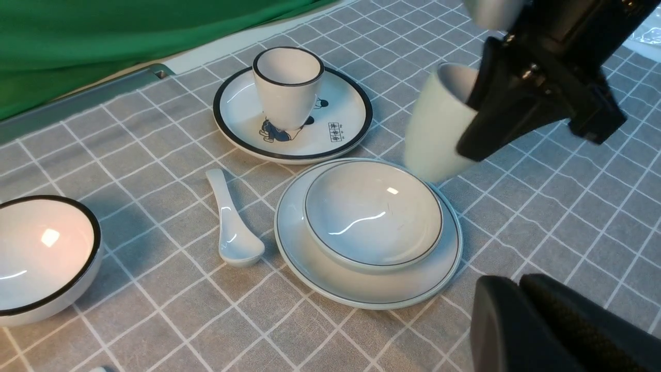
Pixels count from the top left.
**Planning a pinch grasp: is the cup at (287, 68) narrower than the 5.3 cm finger gap? Return JSON.**
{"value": false}

